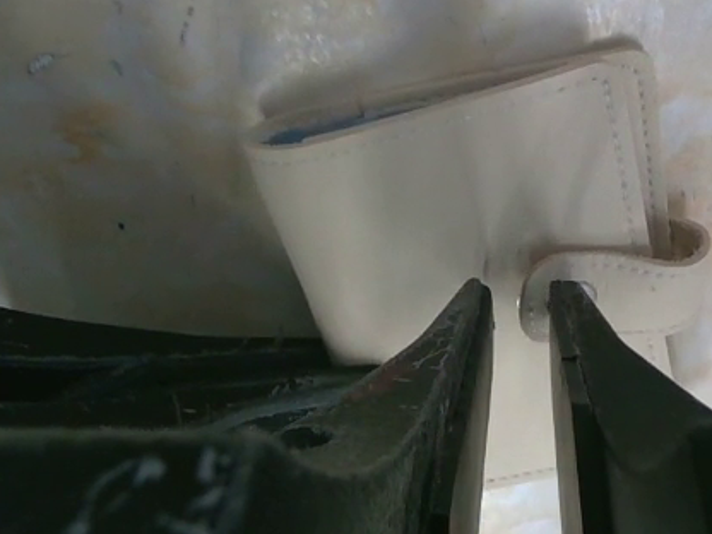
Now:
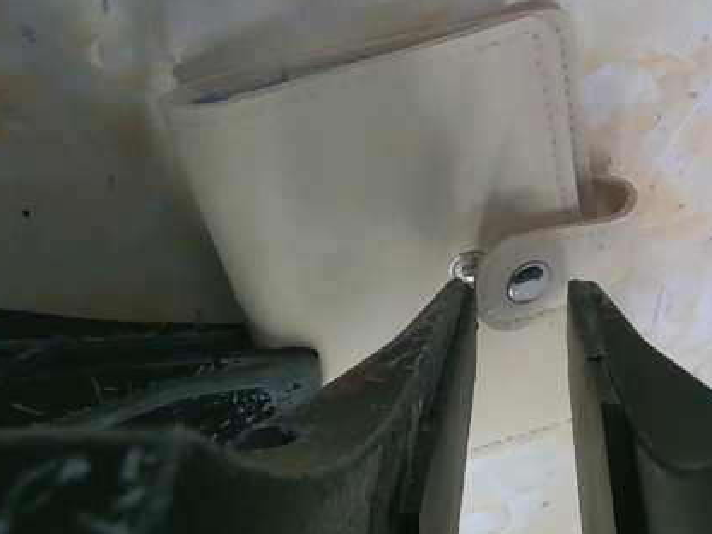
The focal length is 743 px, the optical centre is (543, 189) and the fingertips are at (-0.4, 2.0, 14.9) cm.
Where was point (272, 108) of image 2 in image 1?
[342, 151]
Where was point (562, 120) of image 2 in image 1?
[635, 162]
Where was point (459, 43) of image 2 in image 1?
[530, 88]
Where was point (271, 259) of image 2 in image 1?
[344, 285]
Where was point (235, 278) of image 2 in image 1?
[312, 300]
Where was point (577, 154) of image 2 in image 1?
[654, 195]
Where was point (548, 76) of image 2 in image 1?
[619, 119]
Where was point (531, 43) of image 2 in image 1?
[601, 88]
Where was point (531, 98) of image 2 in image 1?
[602, 141]
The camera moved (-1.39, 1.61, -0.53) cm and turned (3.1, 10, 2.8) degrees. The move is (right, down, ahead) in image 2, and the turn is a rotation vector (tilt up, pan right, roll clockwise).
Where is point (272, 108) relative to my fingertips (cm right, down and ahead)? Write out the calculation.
In image 1: (342, 151)
Lens distortion: small
With the camera's turn undone = (342, 151) rotated by (-3.1, -10, -2.8) degrees = (194, 204)
Disparity in y = 204 − 108 = 96 px
Pixels from centre = 204 − 189 = 15 px
Depth = (focal length × move down − pixels from centre × move ahead) ÷ disparity = (743 × 1.61 − 15 × (-0.53)) ÷ 96 = (1196.23 − (-7.95)) ÷ 96 = 1204.18 ÷ 96 = 12.5 cm
Right of the camera = (x − centre x) × depth ÷ focal length = (272 − 543) × 12.5 ÷ 743 = -4.6 cm
Down from the camera = (y − centre y) × depth ÷ focal length = (108 − 189) × 12.5 ÷ 743 = -1.4 cm
From the fingertips = (right, down, depth) − fingertips = (-4.6, -1.4, 12.5) − (-0.4, 2.0, 14.9) = (-4.2, -3.4, -2.4) cm
Between the fingers? no
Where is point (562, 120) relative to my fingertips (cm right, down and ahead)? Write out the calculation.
In image 1: (635, 162)
Lens distortion: small
With the camera's turn undone = (635, 162) rotated by (-3.1, -10, -2.8) degrees = (504, 201)
Disparity in y = 201 − 120 = 81 px
Pixels from centre = 201 − 189 = 12 px
Depth = (focal length × move down − pixels from centre × move ahead) ÷ disparity = (743 × 1.61 − 12 × (-0.53)) ÷ 81 = (1196.23 − (-6.36)) ÷ 81 = 1202.59 ÷ 81 = 14.8 cm
Right of the camera = (x − centre x) × depth ÷ focal length = (562 − 543) × 14.8 ÷ 743 = 0.4 cm
Down from the camera = (y − centre y) × depth ÷ focal length = (120 − 189) × 14.8 ÷ 743 = -1.4 cm
From the fingertips = (right, down, depth) − fingertips = (0.4, -1.4, 14.8) − (-0.4, 2.0, 14.9) = (0.8, -3.4, -0.1) cm
Between the fingers? no
